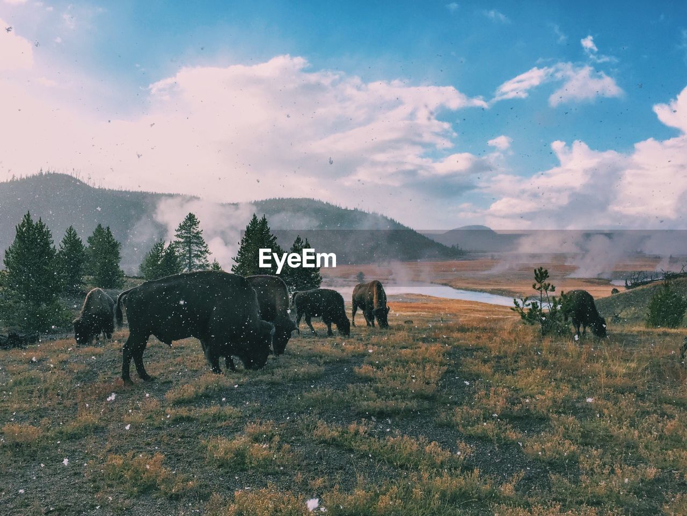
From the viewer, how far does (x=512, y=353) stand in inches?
563

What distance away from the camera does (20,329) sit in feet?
90.9

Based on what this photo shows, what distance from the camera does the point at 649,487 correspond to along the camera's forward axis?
5945mm

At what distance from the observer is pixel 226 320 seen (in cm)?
1106

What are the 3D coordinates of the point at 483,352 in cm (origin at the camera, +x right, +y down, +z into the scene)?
(561, 378, 1492)

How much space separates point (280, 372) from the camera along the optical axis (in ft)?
39.2

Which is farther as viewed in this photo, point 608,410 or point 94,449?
point 608,410

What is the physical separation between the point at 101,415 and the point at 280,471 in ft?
17.1

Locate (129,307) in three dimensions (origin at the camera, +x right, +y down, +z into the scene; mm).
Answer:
(-6091, 1403, 10602)

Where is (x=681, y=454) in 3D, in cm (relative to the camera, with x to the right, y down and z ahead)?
(609, 354, 672)

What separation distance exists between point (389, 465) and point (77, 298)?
50524 millimetres

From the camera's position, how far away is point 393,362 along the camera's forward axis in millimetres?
13203

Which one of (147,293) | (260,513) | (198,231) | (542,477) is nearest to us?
(260,513)

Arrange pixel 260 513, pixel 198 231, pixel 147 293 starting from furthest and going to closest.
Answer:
pixel 198 231
pixel 147 293
pixel 260 513

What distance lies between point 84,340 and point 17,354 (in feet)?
10.6

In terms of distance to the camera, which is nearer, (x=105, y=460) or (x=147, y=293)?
(x=105, y=460)

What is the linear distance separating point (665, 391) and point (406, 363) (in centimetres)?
717

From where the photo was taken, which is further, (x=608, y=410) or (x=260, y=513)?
(x=608, y=410)

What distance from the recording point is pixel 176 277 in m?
11.4

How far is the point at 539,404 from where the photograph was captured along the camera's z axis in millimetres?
9289

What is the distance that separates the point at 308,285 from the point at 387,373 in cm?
3265

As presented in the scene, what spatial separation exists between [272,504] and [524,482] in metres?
4.13

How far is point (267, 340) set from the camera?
12.0 m
